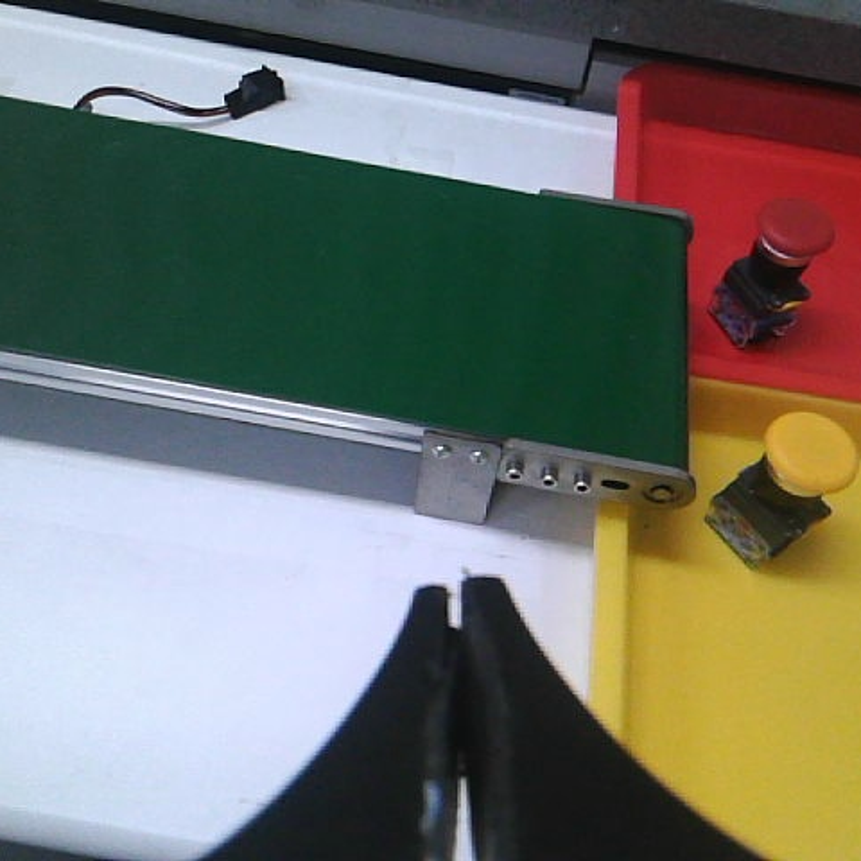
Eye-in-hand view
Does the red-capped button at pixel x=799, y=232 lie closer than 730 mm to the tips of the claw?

yep

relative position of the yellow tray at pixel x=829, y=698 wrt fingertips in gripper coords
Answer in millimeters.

right: 156 mm / down: 177 mm / forward: 216 mm

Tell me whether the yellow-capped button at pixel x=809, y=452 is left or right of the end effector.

right

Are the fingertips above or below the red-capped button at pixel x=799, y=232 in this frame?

below

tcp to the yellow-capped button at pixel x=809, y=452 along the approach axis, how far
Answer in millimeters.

~234 mm

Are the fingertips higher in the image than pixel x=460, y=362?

nope

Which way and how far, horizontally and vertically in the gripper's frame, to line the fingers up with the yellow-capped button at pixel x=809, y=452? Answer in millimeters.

right: 141 mm / down: 72 mm

